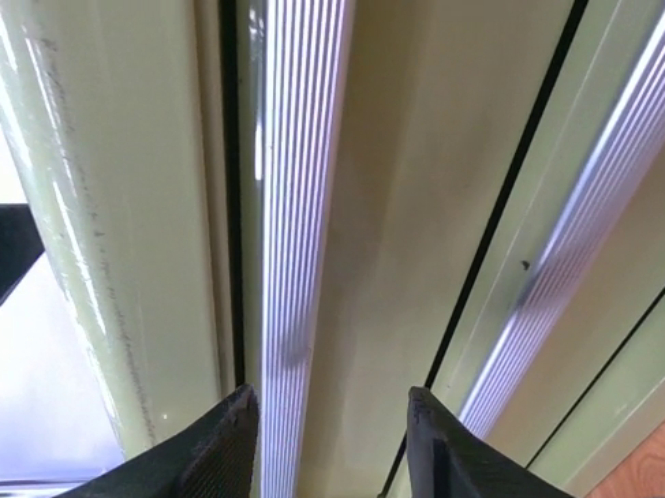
distance gripper fingertips→the ribbed silver strip @ (301, 246)? A rough figure will do. Say it as you would aloud.
five centimetres
